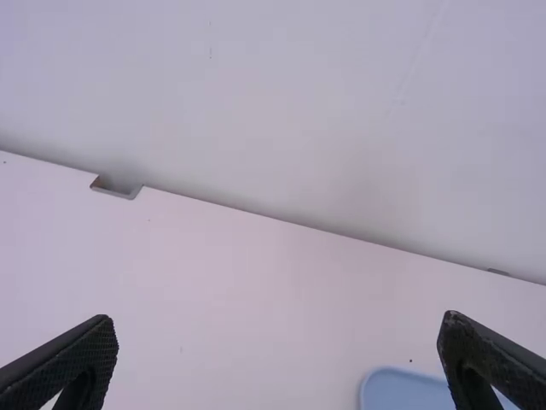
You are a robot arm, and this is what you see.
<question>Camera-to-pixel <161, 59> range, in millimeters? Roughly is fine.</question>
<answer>368</answer>
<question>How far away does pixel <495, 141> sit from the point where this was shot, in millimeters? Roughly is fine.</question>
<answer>364</answer>
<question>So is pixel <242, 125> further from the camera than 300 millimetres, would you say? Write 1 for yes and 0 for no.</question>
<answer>1</answer>
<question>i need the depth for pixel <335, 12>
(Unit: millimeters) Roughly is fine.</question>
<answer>307</answer>
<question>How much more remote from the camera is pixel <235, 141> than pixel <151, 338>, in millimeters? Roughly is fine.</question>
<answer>89</answer>
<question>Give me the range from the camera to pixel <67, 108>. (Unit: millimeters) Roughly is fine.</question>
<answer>436</answer>
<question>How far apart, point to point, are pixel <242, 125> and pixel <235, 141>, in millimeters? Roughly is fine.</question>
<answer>26</answer>
